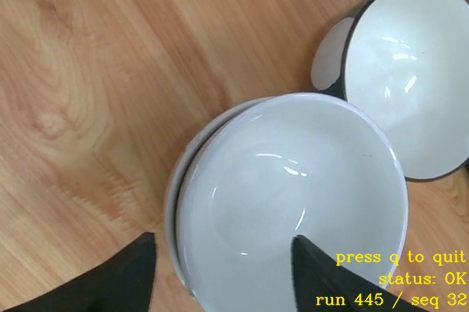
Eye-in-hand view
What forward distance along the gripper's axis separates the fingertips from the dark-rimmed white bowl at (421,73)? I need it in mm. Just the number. 150
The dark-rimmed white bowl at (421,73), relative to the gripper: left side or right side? right
